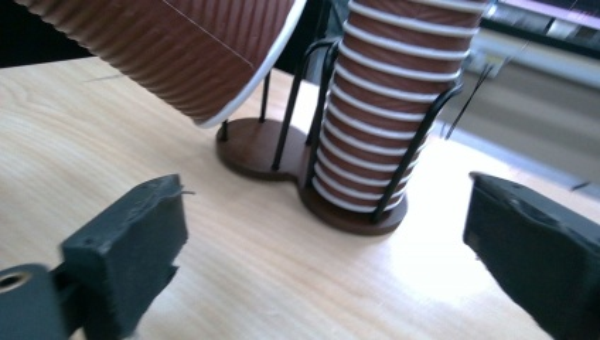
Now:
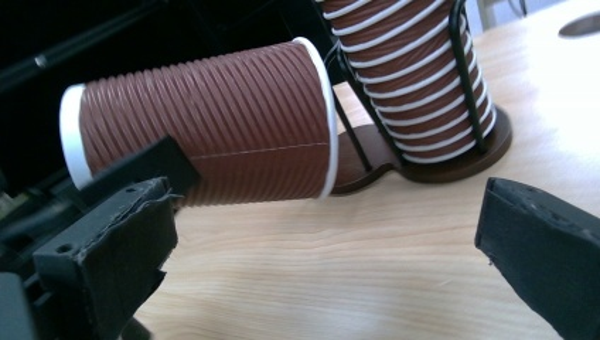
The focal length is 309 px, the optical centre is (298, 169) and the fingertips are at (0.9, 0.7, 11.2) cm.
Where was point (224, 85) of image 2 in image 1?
out of view
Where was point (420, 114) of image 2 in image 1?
[355, 154]
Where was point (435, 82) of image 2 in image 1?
[386, 139]
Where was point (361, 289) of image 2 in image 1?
[190, 273]
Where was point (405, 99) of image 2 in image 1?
[353, 133]
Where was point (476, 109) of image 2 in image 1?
[396, 185]
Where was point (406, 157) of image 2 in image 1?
[314, 182]
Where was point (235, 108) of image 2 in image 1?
out of view
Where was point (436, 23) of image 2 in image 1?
[426, 92]
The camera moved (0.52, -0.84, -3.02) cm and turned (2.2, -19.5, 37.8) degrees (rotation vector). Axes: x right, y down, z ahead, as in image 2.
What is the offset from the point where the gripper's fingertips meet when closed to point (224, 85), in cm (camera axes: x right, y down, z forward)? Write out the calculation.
Match in image 1: out of view, so can't triangulate
Depth ≈ 13.1 cm
Right of the camera = (x − centre x) × depth ÷ focal length = (224 − 298) × 13.1 ÷ 309 = -3.1 cm
Down from the camera = (y − centre y) × depth ÷ focal length = (85 − 169) × 13.1 ÷ 309 = -3.6 cm
Offset = (right, down, depth) − fingertips = (-3.1, -3.6, 13.1) − (0.9, 0.7, 11.2) = (-4.0, -4.3, 1.9) cm
Between the fingers? no
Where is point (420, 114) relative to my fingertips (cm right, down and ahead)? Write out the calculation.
Match in image 1: (355, 154)
Lens distortion: small
Without the rotation = (355, 154) rotated by (-2.2, 19.5, -37.8) degrees = (446, 92)
Disparity in x = 446 − 420 = 26 px
Pixels from centre = 446 − 298 = 148 px
Depth = (focal length × move right − pixels from centre × move ahead) ÷ disparity = (309 × 0.52 − 148 × (-3.02)) ÷ 26 = (160.68 − (-446.96)) ÷ 26 = 607.64 ÷ 26 = 23.4 cm
Right of the camera = (x − centre x) × depth ÷ focal length = (420 − 298) × 23.4 ÷ 309 = 9.2 cm
Down from the camera = (y − centre y) × depth ÷ focal length = (114 − 169) × 23.4 ÷ 309 = -4.2 cm
Offset = (right, down, depth) − fingertips = (9.2, -4.2, 23.4) − (0.9, 0.7, 11.2) = (8.3, -4.9, 12.2) cm
Between the fingers? no
